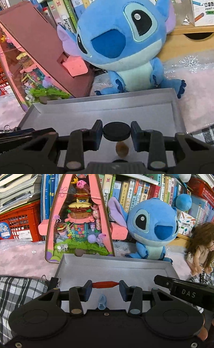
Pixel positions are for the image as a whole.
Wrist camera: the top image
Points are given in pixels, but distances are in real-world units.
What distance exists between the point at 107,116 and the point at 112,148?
63 millimetres

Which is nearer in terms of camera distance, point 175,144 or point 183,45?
point 175,144

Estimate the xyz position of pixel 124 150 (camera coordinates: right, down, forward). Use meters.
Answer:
(0.023, 0.085, 0.180)

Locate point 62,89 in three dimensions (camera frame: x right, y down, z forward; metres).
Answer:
(-0.086, 0.005, 0.267)

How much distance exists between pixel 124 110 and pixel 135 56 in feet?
0.319

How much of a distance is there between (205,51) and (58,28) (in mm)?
317

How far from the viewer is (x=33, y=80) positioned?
28.9 cm

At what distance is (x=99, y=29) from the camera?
17.5cm

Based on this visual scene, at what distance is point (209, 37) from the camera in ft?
0.810

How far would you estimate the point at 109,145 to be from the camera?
0.660 ft

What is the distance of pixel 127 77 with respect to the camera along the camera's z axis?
23.4cm

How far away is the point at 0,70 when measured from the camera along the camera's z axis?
0.371 metres

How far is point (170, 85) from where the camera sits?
221mm

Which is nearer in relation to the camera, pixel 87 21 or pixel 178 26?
pixel 87 21

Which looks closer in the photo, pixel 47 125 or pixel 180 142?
pixel 180 142

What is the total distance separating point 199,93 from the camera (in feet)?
0.724

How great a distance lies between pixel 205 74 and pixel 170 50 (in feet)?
0.298
